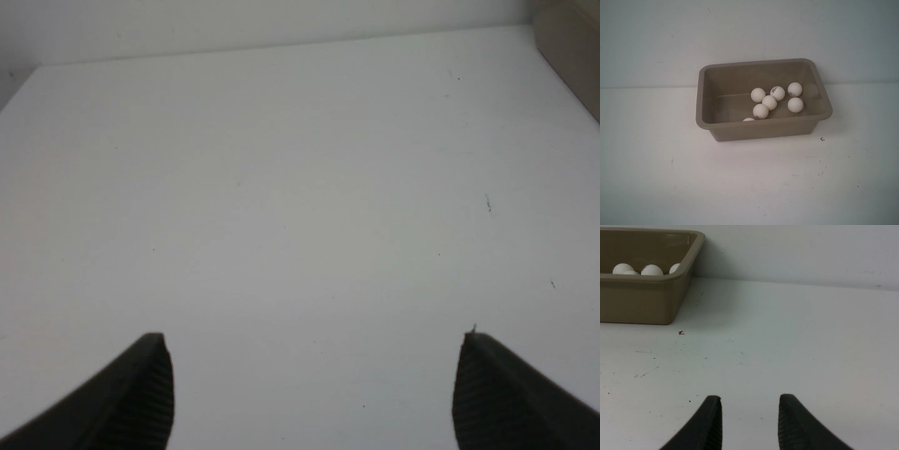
From the lens, pixel <865, 366> is about fourteen inches away.
Looking at pixel <692, 317> and the bin seen at <608, 300>, the camera sits closer to the bin seen at <608, 300>.
The estimated distance from pixel <703, 307> to the bin seen at <608, 300> is six inches.
Looking at pixel <703, 307> and pixel <601, 404>, the camera sits closer to pixel <601, 404>.
Seen from the camera, pixel <896, 287> lies at a depth of twenty-two inches.
The 3D distance between pixel <667, 243> and pixel <865, 366> comes to sixteen inches.
